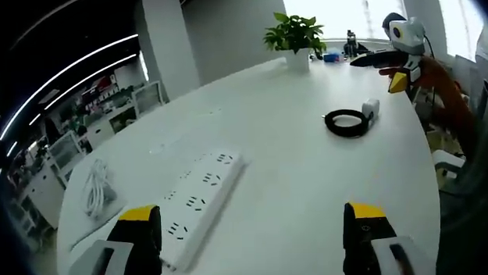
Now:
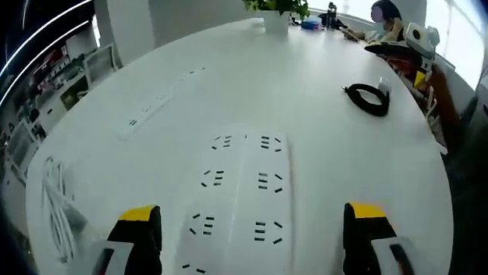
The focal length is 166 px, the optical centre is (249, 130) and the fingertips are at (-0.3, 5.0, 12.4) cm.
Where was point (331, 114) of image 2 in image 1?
[309, 142]
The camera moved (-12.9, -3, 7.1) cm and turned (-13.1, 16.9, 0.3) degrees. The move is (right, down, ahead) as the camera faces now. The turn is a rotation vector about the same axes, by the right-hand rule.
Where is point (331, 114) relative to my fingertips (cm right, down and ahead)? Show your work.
Same point in image 1: (309, 142)
Lens distortion: too large to triangulate
Estimated depth: about 24.5 cm
Right of the camera: about 13.4 cm
Down from the camera: about -2.5 cm
From the fingertips = (right, down, depth) - fingertips = (13.4, -2.5, 24.5) - (-0.3, 5.0, 12.4) = (13.7, -7.5, 12.1) cm
Between the fingers? no
